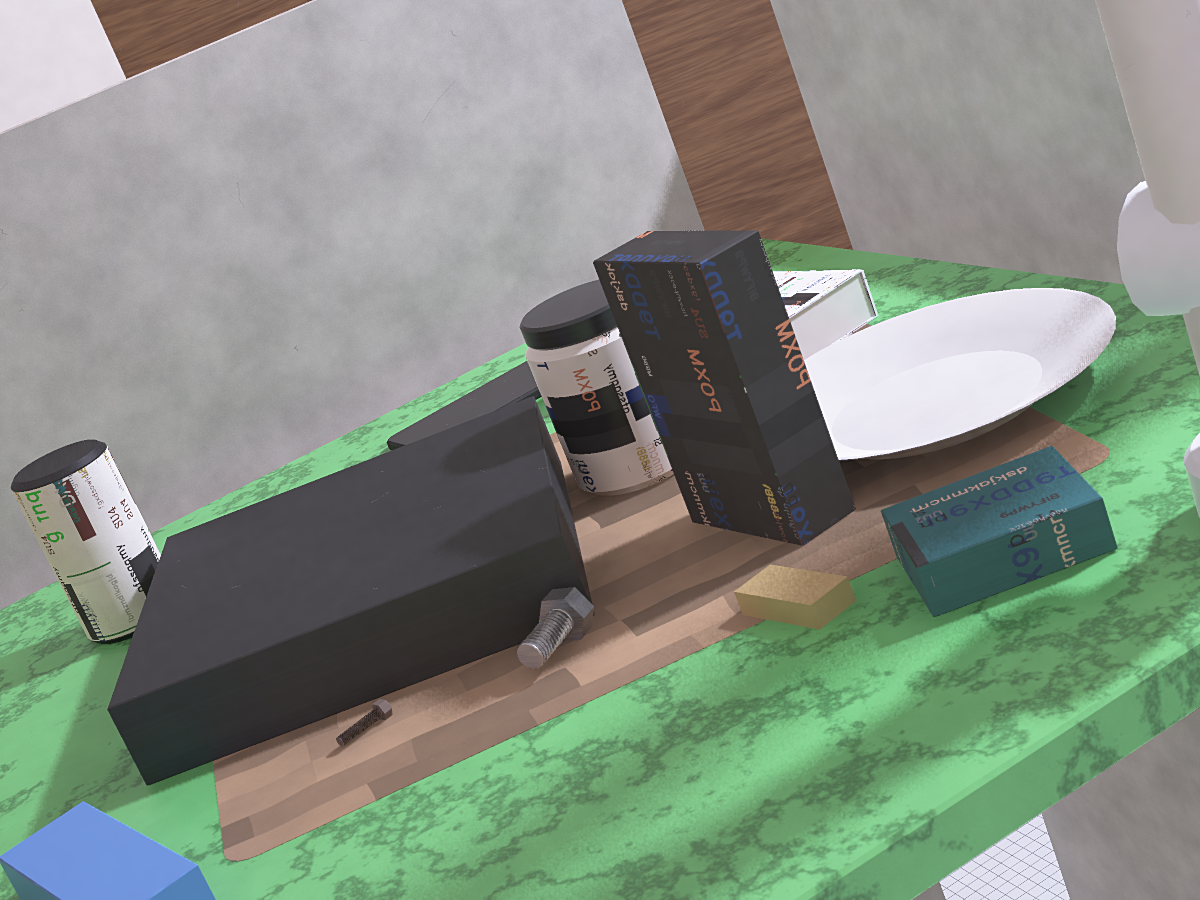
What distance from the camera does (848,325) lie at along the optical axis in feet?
4.18

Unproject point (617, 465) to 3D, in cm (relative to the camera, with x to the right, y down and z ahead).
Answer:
(1.1, 0.9, 114.2)

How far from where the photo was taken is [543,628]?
3.185 ft

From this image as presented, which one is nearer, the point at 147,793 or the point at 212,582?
the point at 147,793

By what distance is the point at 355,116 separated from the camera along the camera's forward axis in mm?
1539

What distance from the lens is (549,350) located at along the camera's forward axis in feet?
3.71

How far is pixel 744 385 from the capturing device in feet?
3.16

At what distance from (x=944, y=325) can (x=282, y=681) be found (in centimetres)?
46.4

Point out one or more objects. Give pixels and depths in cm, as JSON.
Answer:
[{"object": "bolt", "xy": [556, 625], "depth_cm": 97.4}]

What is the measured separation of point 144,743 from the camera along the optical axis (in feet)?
3.31

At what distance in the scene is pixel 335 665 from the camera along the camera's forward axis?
100.5 centimetres

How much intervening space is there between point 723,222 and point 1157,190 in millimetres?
3583

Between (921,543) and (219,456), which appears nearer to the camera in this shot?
(921,543)

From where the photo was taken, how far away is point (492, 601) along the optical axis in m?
1.00

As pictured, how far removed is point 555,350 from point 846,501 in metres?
0.21

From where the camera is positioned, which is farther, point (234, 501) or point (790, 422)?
point (234, 501)

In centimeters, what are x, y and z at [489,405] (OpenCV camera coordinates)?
(-8.1, -3.3, 139.4)

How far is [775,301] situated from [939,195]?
58.9 cm
